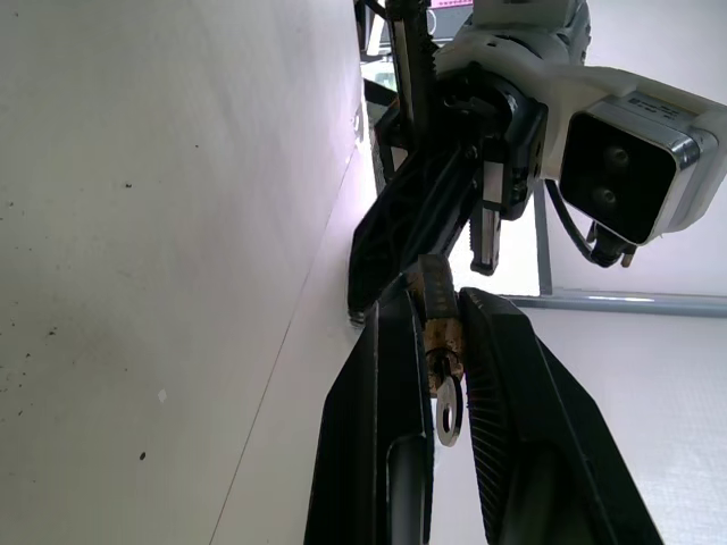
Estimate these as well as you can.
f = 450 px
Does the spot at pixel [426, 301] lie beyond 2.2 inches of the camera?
Yes
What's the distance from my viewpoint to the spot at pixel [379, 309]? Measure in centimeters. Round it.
That's 9 centimeters.
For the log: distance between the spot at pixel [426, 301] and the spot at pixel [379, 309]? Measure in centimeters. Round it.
Roughly 1 centimeter.
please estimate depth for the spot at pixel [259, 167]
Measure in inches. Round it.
Estimated at 13 inches.
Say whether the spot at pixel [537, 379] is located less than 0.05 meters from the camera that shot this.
No
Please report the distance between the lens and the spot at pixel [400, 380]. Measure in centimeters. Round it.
7 centimeters, roughly.
